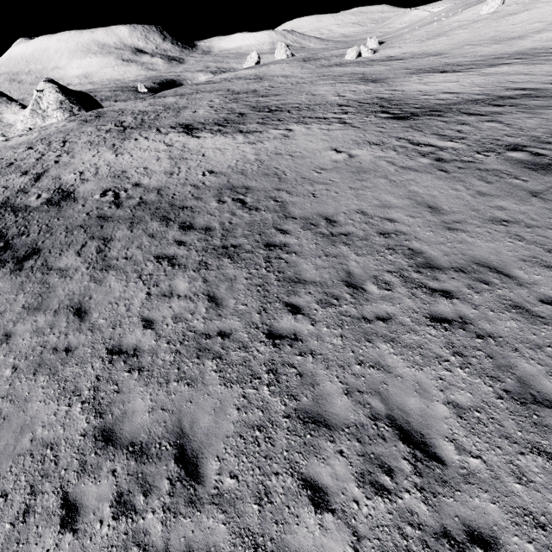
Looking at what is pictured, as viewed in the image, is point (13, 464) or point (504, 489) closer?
point (504, 489)

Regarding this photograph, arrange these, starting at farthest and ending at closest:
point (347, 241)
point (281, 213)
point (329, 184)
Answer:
point (329, 184)
point (281, 213)
point (347, 241)

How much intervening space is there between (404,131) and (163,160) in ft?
56.7

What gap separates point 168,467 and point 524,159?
19.2m

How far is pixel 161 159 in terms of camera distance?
20.3 meters

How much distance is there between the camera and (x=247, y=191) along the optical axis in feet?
46.6

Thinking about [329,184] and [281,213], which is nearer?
[281,213]

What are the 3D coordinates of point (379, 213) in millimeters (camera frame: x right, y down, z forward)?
(4189, -2521, 11125)

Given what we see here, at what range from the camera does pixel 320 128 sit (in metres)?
22.6

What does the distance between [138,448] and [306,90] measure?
150ft

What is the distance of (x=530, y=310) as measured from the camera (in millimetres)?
6785

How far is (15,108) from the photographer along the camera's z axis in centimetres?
4475

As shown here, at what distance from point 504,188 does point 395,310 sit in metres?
9.16

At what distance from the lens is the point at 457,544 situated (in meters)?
3.89

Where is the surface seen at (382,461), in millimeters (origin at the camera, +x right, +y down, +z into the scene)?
(1821, 3178, 4719)

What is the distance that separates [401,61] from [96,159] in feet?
183

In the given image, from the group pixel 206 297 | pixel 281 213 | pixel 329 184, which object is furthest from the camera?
pixel 329 184

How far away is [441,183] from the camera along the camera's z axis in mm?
12648

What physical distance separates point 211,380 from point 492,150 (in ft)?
60.5

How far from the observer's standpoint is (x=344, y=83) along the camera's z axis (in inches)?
1587

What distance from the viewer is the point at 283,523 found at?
4.24 metres

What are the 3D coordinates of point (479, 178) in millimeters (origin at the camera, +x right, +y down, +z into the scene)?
(9354, -4489, 12656)

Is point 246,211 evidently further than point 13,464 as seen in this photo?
Yes
